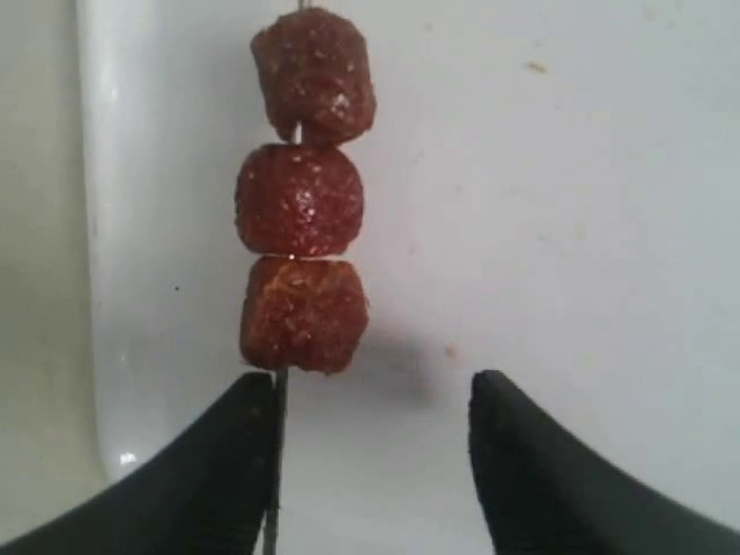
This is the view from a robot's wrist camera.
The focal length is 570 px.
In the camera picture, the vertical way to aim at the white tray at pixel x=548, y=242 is up.
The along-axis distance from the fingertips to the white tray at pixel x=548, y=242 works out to 1.5 centimeters.
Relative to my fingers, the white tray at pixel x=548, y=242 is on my right.
